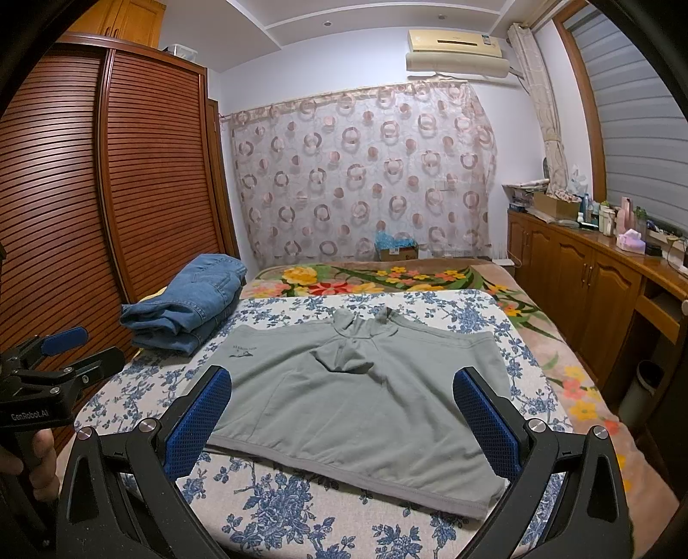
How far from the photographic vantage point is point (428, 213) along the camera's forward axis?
6.584 feet

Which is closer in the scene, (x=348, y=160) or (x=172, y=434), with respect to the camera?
(x=172, y=434)

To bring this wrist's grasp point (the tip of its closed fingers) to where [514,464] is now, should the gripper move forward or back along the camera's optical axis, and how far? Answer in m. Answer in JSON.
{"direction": "back", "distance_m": 0.073}

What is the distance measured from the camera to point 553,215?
1269 millimetres

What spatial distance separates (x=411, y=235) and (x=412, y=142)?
29.86 inches

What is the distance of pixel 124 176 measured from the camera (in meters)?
0.72

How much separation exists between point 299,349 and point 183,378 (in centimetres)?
18.5

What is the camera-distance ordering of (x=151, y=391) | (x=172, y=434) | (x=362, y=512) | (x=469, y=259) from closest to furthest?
(x=172, y=434) < (x=362, y=512) < (x=151, y=391) < (x=469, y=259)

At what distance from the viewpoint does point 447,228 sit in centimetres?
201.0

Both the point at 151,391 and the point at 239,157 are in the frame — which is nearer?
the point at 151,391

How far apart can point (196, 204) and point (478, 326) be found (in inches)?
52.39

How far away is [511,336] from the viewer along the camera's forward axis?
0.34 meters

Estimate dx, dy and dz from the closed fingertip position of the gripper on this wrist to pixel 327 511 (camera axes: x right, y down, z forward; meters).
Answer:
(-0.009, 0.128, 0.030)

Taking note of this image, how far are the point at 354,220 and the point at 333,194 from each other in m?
0.28

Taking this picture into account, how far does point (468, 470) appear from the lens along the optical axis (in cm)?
17.1

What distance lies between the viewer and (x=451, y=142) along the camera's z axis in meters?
1.74

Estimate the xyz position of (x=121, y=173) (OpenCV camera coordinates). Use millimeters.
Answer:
(-827, -469, 705)

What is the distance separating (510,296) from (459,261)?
51.1cm

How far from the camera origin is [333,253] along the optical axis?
2.28m

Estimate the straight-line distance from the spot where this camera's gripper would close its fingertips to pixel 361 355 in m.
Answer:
0.22

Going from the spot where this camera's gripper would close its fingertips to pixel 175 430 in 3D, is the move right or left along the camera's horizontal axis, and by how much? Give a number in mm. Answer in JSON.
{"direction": "left", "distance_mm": 53}

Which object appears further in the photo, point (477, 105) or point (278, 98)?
point (278, 98)

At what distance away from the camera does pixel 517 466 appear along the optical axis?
0.181ft

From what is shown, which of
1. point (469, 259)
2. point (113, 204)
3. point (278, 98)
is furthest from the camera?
point (278, 98)

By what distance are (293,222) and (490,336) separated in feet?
6.93

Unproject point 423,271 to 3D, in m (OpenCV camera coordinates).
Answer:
(0.434, -0.124, 1.345)

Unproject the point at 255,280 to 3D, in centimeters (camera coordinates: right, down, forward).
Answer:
(-46.2, -9.0, 146.8)
